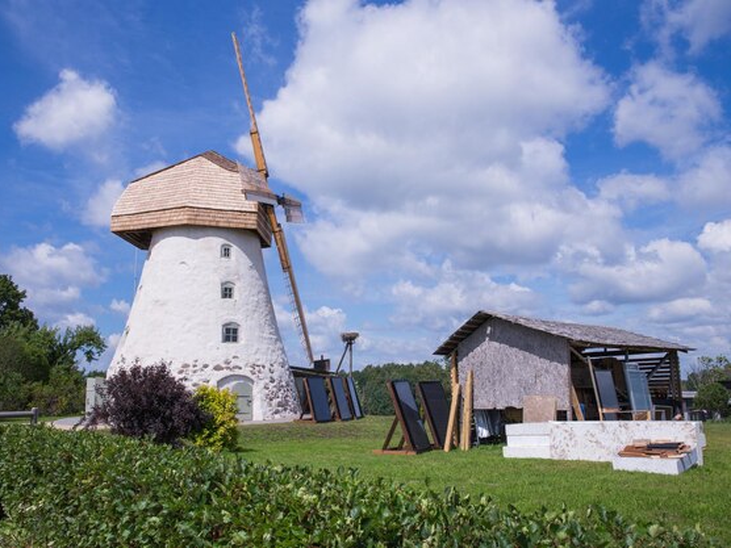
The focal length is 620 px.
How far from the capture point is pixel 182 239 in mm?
27092

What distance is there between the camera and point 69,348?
56.0 metres

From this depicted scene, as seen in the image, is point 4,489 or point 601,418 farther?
point 601,418

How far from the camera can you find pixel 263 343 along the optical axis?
27.7m

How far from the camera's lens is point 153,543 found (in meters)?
4.33

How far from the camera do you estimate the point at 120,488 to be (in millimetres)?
4910

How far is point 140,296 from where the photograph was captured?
27.8 meters

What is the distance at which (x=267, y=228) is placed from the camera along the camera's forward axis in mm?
30021

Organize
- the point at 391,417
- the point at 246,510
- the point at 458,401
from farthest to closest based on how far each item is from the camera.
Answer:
the point at 391,417, the point at 458,401, the point at 246,510

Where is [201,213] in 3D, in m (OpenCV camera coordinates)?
(-7.05, -2.60, 26.78)

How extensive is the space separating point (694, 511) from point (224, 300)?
22.4m

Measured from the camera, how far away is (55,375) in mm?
44951

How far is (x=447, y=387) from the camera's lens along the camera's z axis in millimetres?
41293

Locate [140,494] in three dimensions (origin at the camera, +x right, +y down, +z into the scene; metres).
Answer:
(-1.71, 1.67, 4.71)

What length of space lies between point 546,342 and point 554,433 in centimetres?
347

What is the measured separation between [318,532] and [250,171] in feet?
90.6

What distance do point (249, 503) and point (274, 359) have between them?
80.2 feet

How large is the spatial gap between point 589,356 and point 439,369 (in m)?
35.0

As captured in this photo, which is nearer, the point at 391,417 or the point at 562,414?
the point at 562,414

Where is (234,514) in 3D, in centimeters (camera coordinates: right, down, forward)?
(-78, 144, 372)

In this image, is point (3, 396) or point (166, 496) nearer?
point (166, 496)

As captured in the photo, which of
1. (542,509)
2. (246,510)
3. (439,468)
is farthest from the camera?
(439,468)

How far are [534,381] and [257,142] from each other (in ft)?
69.8
